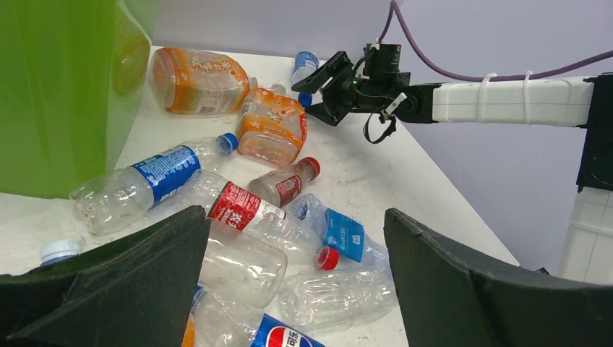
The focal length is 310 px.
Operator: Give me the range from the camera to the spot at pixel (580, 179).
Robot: 0.353 m
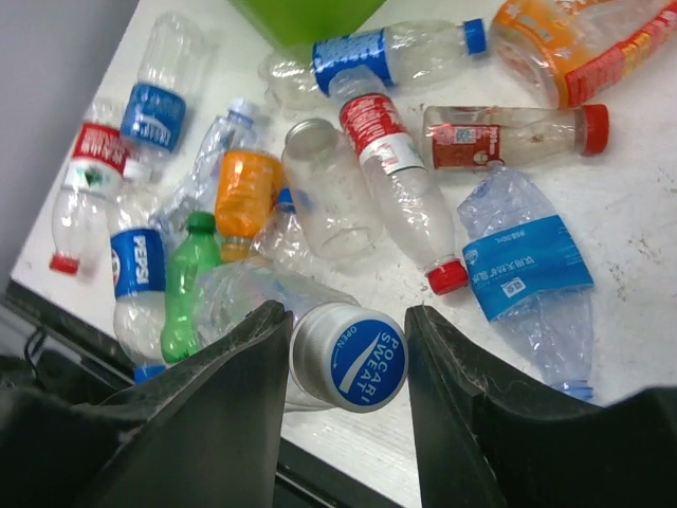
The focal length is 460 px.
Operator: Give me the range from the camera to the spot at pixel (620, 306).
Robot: 0.347 m
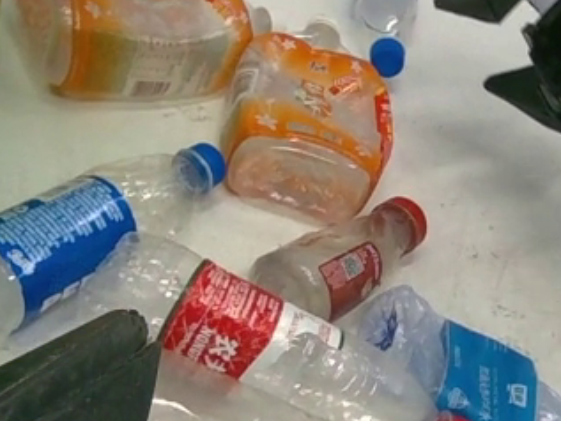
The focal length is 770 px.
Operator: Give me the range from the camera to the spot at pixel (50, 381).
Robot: 0.110 m
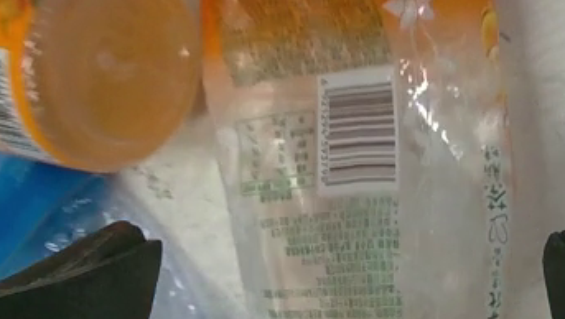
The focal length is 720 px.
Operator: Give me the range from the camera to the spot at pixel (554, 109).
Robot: 0.193 m
